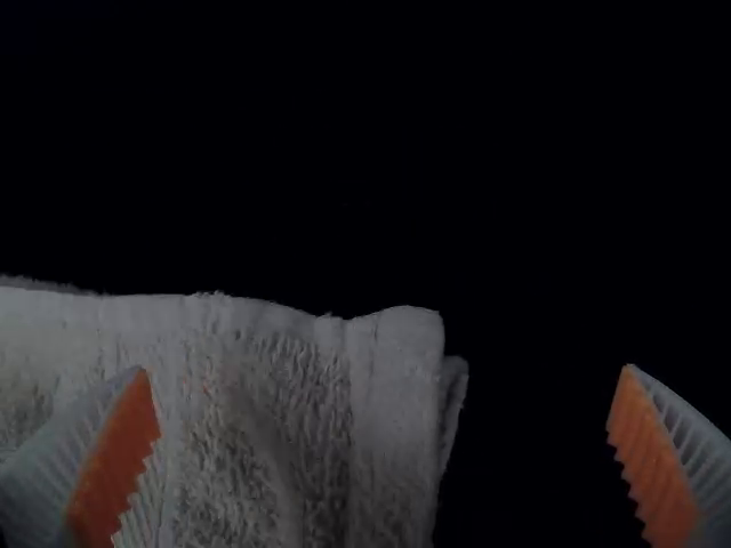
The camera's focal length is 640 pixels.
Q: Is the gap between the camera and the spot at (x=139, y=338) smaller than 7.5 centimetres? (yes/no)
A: No.
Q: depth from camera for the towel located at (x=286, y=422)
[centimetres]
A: ~12.7 centimetres.
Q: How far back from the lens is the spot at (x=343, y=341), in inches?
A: ~5.0 inches.
